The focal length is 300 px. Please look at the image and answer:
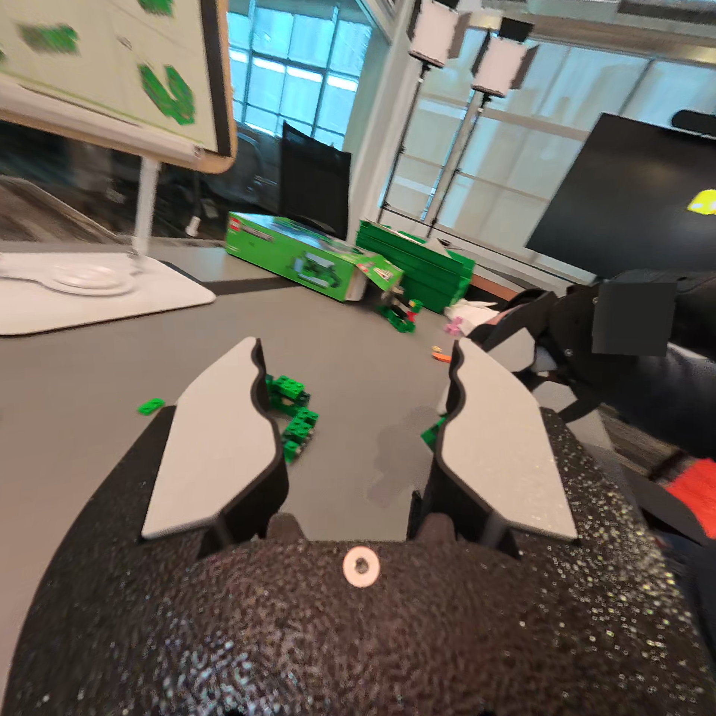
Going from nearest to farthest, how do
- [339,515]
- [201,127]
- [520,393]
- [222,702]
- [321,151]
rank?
[222,702]
[520,393]
[339,515]
[201,127]
[321,151]

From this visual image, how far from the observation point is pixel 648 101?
2.962 m

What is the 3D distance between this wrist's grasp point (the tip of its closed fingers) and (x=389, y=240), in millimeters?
643

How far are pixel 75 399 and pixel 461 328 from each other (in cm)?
62.8

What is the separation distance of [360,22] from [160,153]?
511.6 centimetres

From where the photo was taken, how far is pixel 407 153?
407.7cm

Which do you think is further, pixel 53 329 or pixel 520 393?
pixel 53 329

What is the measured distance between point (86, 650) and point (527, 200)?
4563 mm

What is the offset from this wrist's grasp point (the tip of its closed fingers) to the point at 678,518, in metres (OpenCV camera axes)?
(0.456, 0.238, 0.284)

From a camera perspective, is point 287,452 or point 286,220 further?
point 286,220

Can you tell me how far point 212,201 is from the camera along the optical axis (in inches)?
126.91

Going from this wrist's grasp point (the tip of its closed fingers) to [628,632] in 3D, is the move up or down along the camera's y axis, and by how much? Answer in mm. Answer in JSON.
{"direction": "down", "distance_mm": 51}

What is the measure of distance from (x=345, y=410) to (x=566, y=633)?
266 mm

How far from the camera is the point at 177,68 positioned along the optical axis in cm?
31.5

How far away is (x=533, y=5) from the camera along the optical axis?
257.1cm

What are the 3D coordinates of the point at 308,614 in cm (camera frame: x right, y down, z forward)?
(-0.7, 3.8, 4.4)

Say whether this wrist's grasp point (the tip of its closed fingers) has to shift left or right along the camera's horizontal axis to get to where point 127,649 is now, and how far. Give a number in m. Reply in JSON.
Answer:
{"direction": "left", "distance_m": 0.031}

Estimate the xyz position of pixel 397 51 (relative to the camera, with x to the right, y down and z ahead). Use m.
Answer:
(0.461, -3.563, 3.489)

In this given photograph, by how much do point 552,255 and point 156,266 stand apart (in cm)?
290.6

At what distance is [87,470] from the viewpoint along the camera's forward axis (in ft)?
0.582

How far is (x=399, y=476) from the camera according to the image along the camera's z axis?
0.831 ft

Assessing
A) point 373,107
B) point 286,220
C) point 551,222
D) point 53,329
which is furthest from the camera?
point 373,107

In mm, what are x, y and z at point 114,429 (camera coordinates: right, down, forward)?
(-166, 49, 205)

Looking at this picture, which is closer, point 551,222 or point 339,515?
point 339,515

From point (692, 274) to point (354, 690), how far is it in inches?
8.89

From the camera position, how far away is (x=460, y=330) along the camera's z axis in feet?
2.198

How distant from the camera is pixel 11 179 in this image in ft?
8.265
